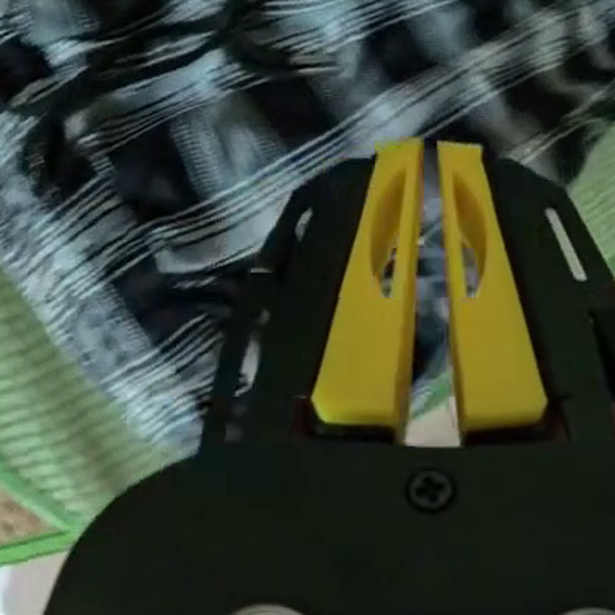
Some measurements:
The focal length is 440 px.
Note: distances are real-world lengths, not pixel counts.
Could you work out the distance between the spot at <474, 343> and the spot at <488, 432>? 1.6 centimeters
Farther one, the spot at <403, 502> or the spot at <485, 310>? the spot at <485, 310>
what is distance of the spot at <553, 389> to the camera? 6.4 centimeters
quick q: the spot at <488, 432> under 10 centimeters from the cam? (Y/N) Y
